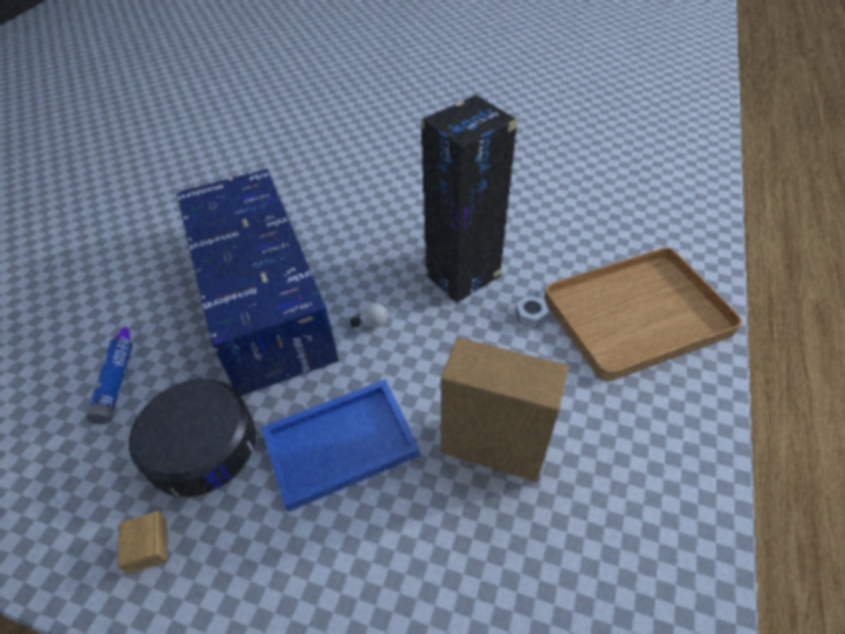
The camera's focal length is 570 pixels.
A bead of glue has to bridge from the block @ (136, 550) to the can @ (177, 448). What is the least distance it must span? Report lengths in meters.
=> 0.016 m
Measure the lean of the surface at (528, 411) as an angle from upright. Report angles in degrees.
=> 1°
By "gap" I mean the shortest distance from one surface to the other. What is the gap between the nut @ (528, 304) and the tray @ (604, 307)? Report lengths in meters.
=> 0.006 m
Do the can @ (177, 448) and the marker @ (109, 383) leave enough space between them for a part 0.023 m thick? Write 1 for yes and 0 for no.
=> 1
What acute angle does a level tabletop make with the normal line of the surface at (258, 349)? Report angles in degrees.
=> 0°
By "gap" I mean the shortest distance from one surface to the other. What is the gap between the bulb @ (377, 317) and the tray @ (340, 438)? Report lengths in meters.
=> 0.059 m
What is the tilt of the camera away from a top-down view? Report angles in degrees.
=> 40°
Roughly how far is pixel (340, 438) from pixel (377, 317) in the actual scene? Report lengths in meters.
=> 0.113 m
